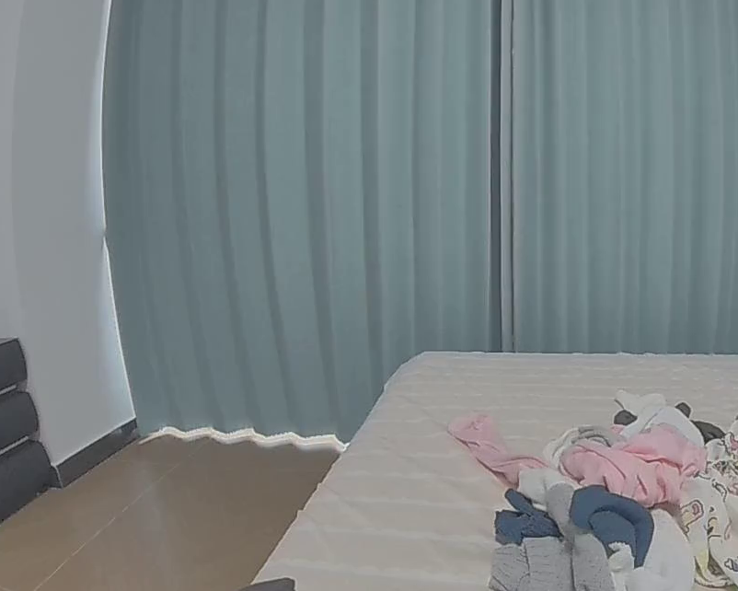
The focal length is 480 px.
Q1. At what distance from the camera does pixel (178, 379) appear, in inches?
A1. 79.0 inches

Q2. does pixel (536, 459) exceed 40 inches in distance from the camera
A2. nope

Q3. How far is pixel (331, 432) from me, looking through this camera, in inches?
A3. 73.9 inches

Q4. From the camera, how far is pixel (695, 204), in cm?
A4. 142.1 centimetres

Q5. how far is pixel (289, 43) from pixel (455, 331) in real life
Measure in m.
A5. 1.216 metres

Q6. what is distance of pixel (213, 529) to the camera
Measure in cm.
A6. 133.3 centimetres

